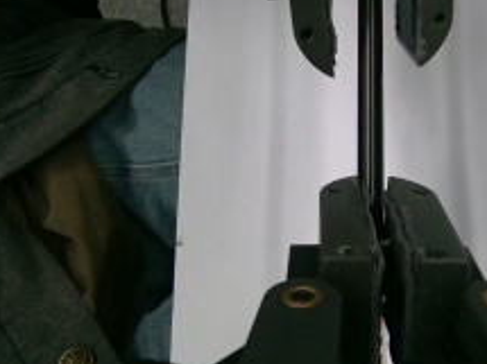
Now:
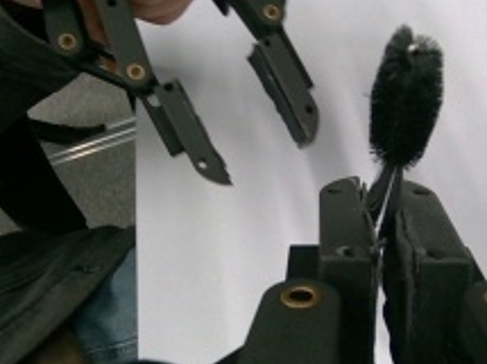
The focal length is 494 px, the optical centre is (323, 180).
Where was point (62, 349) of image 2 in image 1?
[72, 158]
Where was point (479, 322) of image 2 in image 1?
on the gripper
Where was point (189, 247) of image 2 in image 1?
[250, 96]
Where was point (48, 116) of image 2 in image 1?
out of view
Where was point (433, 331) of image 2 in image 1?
on the gripper
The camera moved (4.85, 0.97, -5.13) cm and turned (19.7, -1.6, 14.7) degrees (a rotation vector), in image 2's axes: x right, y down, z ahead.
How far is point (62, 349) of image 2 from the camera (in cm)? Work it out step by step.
In image 1: (72, 158)
Lens distortion: small
Corrected for the turn = (72, 158) rotated by (-19.7, 1.6, -14.7) degrees = (98, 398)
Disparity in y = 398 - 349 = 49 px
Pixels from centre = 398 - 180 = 218 px
Depth = (focal length · move down - pixels from centre · move ahead) / disparity = (494 · 0.97 - 218 · (-5.13)) / 49 = (479.18 - (-1118.34)) / 49 = 1597.52 / 49 = 32.6 cm
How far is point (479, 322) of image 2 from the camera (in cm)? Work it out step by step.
In image 1: it moves with the camera, so can't triangulate
Depth by eye ≈ 6.4 cm
